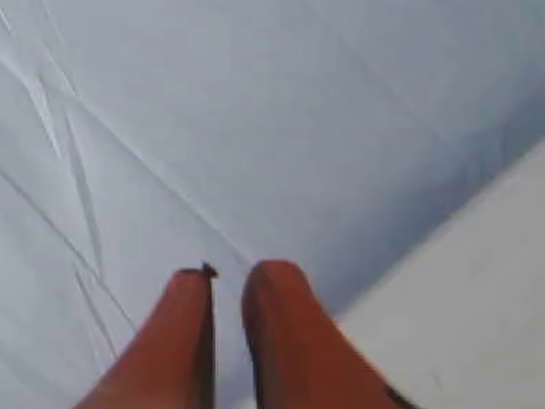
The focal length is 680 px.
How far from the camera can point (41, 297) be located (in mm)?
852

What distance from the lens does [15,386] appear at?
35.59 inches

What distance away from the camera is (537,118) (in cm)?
73.6

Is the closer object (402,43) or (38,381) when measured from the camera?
(402,43)

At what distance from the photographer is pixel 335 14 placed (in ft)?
2.294

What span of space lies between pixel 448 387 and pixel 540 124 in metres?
0.339

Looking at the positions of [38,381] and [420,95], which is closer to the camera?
[420,95]

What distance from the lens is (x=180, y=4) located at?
0.700 metres

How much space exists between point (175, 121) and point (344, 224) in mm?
224

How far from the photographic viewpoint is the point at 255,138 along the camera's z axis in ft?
2.482

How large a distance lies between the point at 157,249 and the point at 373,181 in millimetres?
264

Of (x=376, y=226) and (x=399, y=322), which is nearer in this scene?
(x=399, y=322)

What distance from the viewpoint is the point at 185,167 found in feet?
2.539

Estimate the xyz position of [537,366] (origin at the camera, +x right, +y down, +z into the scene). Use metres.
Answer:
(0.171, 0.103, 0.473)

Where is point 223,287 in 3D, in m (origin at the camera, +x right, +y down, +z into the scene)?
(-0.059, 0.098, 0.830)

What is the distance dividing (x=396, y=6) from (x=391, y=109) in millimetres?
109

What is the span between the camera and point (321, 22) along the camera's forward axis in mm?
703
